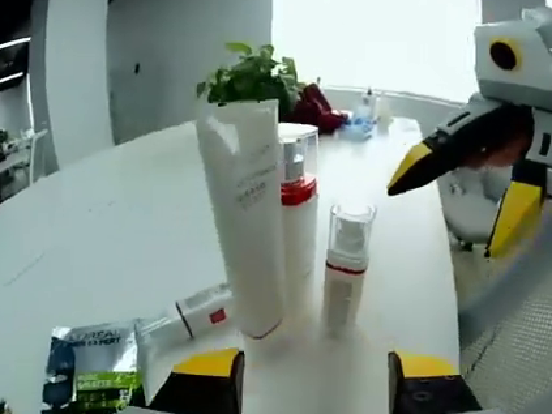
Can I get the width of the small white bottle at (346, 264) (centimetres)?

2.6 centimetres

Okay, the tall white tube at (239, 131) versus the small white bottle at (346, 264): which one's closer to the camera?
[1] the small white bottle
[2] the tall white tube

2

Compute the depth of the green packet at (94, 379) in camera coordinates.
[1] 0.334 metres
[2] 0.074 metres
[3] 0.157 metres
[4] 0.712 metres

3

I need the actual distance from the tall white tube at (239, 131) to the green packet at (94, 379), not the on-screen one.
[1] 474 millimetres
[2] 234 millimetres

2

